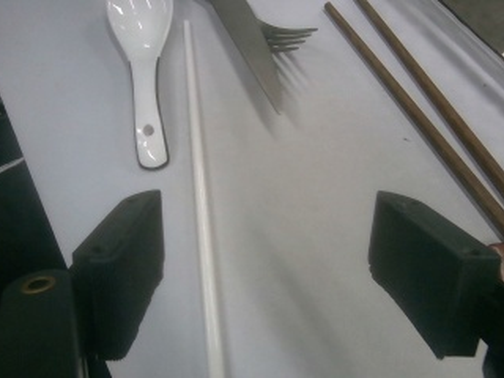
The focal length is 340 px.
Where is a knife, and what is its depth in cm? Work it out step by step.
Position in the image: (244, 18)
Endpoints: (242, 56), (265, 43)
Size in pixels = sqrt((265 - 242)^2 + (56 - 43)^2) = 26 px
Real size: about 1.6 cm
Depth = focal length * real size / size in pixels = 340 * 1.6 / 26 = 20.9 cm
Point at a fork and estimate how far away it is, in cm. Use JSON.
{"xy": [284, 38], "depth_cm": 21.3}
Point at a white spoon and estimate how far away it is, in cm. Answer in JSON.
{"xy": [139, 18], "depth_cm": 21.4}
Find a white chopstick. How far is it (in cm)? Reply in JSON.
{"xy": [207, 259], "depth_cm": 17.3}
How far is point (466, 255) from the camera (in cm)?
6.6
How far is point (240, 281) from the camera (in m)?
0.168
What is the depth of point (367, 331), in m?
0.156
